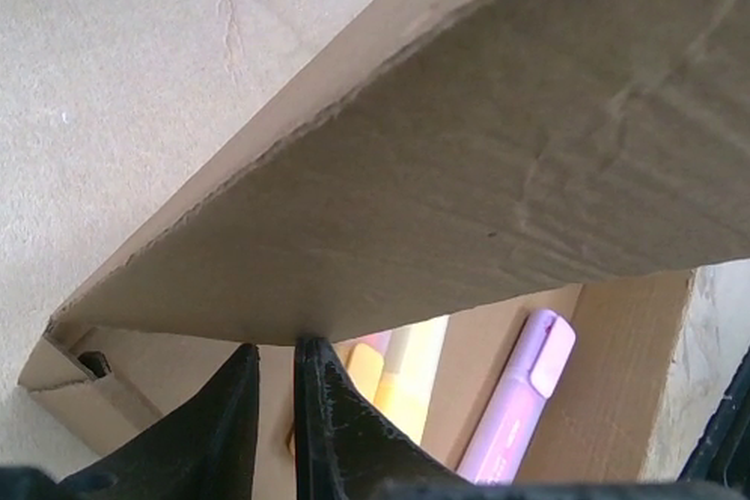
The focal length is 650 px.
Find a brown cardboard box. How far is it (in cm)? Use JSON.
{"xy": [631, 94], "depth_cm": 6.2}
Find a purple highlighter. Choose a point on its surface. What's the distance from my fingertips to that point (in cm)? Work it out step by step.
Where the fingertips would meet: at (285, 350), depth ≈ 14.8 cm
Purple highlighter: at (547, 339), depth ≈ 29.4 cm
Forward = object depth - fingertip depth = 29.4 - 14.8 = 14.6 cm
Right of the fingertips ≈ 11.1 cm
Down from the fingertips ≈ 1.9 cm
Total distance = √(forward² + right² + down²) = √(14.6² + 11.1² + 1.9²) = 18.4 cm
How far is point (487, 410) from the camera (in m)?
0.286
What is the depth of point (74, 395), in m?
0.169
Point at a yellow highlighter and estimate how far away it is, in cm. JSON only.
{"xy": [414, 350], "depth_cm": 25.2}
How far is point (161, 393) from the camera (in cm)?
20.1
